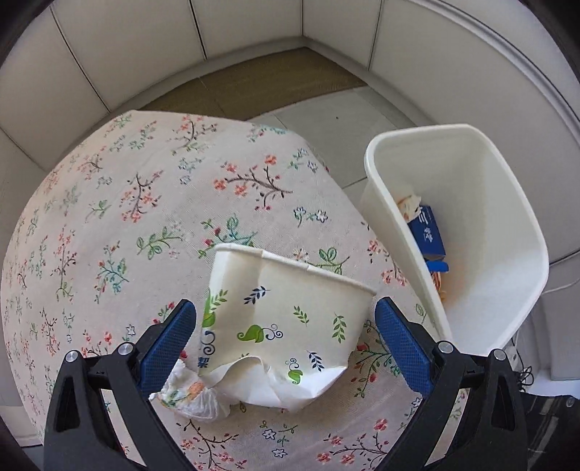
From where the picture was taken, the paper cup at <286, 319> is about 9.9 centimeters away.
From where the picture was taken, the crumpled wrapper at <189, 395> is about 9.5 centimeters away.
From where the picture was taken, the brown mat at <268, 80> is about 60.4 centimeters away.
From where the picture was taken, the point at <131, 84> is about 48.8 centimeters away.
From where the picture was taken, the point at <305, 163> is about 17.0 centimeters away.
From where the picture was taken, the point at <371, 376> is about 11.4 centimeters away.
